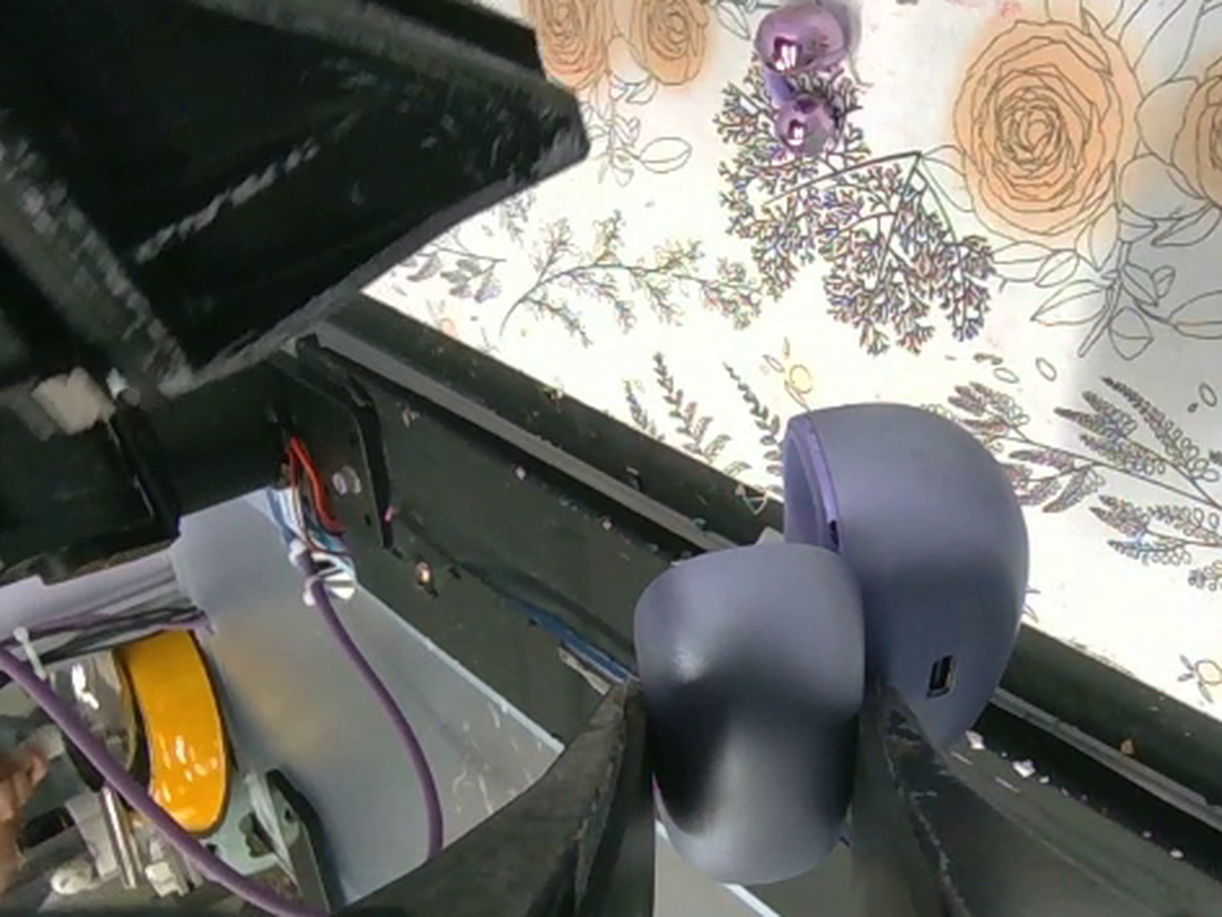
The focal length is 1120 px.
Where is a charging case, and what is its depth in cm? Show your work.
Position in the image: (899, 501)
Opposite edges: (835, 408), (1000, 675)
Apparent size = √((1000 − 835)² + (675 − 408)²) = 314 px
Physical size ≈ 4.0 cm
Depth = focal length × physical size / apparent size = 1120 × 4.0 / 314 = 14.3 cm
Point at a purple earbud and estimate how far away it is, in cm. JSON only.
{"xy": [801, 29], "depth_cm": 24.0}
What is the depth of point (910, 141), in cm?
23.3
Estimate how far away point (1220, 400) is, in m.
0.21
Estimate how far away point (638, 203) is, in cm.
30.1
